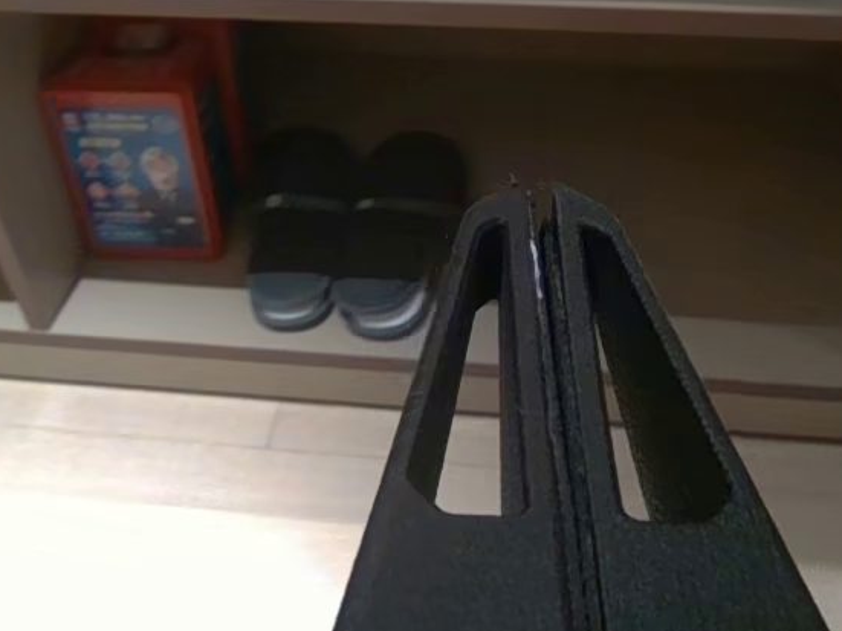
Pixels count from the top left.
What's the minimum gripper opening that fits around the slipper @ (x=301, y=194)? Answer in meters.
I'd say 0.090 m.
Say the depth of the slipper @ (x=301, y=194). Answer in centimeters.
It's roughly 99.3 cm from the lens.
